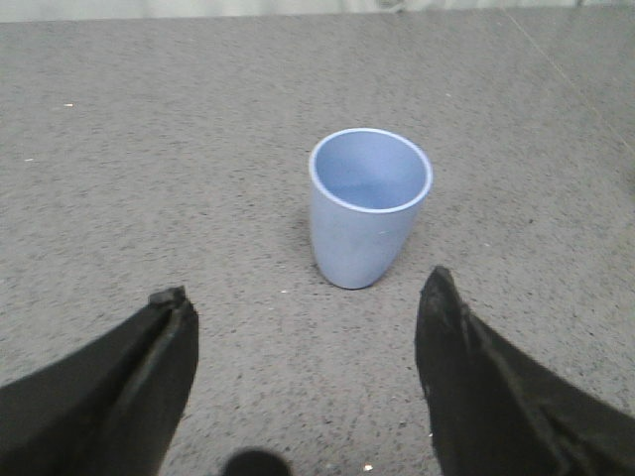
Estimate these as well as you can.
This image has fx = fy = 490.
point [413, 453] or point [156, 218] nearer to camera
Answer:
Point [413, 453]
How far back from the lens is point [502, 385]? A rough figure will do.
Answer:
3 inches
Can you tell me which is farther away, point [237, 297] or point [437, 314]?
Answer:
Point [237, 297]
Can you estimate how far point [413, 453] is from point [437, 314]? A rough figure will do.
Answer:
9 inches
